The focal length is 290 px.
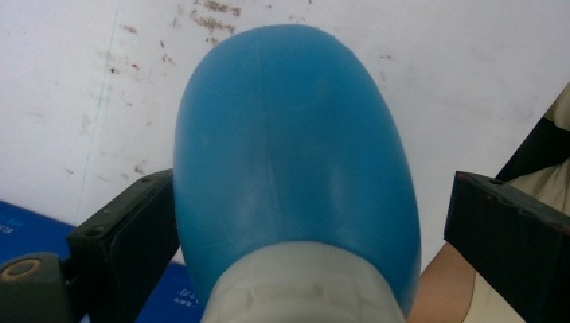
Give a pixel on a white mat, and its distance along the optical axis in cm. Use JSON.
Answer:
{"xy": [469, 81], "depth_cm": 22.3}

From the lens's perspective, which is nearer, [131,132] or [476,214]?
[476,214]

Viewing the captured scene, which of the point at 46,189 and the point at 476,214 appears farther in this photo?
the point at 46,189

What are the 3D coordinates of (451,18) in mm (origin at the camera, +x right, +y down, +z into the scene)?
(118, -103, 207)

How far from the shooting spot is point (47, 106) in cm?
22.7

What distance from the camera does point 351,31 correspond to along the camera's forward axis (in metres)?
0.21

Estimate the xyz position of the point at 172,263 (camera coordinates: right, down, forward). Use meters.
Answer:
(-0.106, 0.095, 0.273)

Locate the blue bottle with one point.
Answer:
[289, 155]

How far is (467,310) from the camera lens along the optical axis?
14.21 inches

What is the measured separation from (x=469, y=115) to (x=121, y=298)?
25.7 cm

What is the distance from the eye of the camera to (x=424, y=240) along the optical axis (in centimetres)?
27.2

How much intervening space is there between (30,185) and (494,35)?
0.39m

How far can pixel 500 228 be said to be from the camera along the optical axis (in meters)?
0.08

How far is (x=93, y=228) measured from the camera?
0.209ft

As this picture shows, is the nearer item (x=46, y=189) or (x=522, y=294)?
(x=522, y=294)

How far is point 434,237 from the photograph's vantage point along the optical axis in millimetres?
271

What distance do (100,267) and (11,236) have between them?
0.25 metres

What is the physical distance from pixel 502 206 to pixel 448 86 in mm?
178

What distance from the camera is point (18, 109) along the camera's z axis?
22.8cm
